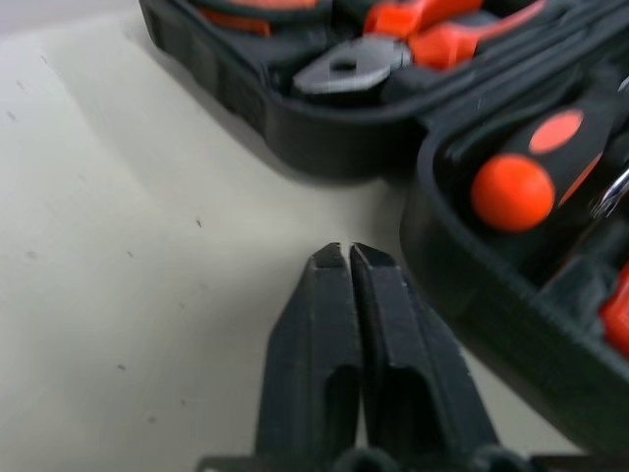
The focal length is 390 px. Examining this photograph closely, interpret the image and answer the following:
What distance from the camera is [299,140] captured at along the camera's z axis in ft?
0.376

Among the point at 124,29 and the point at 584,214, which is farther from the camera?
the point at 124,29

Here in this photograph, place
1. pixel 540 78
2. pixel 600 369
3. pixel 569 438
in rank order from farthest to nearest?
pixel 540 78 > pixel 569 438 > pixel 600 369

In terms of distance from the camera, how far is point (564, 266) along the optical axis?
0.298 ft

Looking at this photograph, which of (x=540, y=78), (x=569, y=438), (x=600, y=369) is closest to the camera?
(x=600, y=369)

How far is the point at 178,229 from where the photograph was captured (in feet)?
0.392

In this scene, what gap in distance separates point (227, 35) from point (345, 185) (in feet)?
0.212

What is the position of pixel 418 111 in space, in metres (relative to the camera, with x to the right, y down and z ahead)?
(0.029, -0.036, 0.108)

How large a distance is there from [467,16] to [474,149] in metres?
0.087

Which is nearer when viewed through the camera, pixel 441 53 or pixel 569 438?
pixel 569 438

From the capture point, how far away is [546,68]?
0.408 feet

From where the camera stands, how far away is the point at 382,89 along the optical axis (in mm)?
124

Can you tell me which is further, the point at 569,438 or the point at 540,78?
the point at 540,78

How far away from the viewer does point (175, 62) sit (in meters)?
0.160

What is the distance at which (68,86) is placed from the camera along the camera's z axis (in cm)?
15.4

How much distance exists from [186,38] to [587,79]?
0.472 ft

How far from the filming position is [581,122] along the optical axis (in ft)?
0.368

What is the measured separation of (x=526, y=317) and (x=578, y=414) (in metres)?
0.027

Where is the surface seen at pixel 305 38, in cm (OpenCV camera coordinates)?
(-0.4, -7.3, 14.1)

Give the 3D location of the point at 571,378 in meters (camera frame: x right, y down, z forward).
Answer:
(0.052, 0.028, 0.078)

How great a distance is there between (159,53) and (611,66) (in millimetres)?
178

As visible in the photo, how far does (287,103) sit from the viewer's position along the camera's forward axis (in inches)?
4.30
